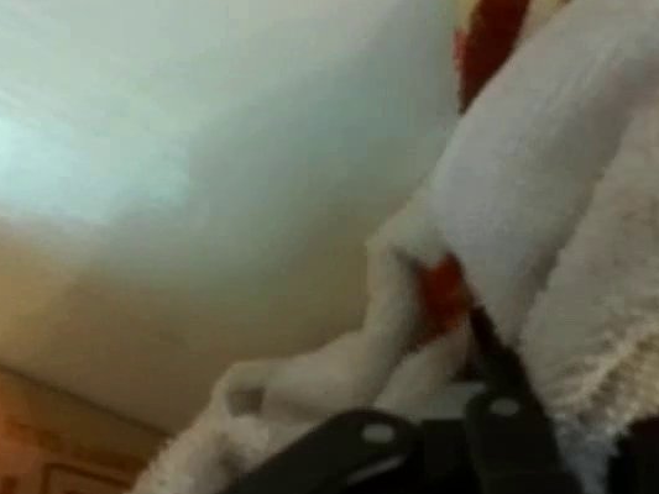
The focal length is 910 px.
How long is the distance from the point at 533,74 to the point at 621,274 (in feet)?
0.097

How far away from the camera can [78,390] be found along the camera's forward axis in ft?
0.619

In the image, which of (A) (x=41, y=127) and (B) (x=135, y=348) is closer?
(A) (x=41, y=127)

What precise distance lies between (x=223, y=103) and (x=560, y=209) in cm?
5.6

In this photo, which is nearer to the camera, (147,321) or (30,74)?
(30,74)

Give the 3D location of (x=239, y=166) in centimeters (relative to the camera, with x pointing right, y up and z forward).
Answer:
(-1.5, 1.4, 15.3)

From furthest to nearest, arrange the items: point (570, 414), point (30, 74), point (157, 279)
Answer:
point (157, 279) → point (30, 74) → point (570, 414)

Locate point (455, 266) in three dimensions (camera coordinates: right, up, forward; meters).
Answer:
(0.020, -0.003, 0.142)

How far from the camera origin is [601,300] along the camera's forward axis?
11.7 centimetres

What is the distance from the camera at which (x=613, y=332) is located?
0.381 ft

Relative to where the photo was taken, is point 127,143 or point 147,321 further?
point 147,321

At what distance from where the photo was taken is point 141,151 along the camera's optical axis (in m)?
0.150

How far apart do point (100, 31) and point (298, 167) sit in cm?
3.8

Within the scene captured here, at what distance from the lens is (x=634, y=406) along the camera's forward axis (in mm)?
124

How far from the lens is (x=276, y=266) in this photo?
168 mm

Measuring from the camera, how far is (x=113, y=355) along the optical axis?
18.3 cm

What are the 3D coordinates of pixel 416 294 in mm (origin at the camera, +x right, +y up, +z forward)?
(15, -8, 151)

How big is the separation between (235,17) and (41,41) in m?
0.029

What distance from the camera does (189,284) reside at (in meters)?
0.172

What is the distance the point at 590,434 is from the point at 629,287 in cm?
2.2

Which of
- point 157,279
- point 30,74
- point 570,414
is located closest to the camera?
point 570,414

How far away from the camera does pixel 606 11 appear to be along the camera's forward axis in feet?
0.385

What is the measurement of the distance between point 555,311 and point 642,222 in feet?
0.057
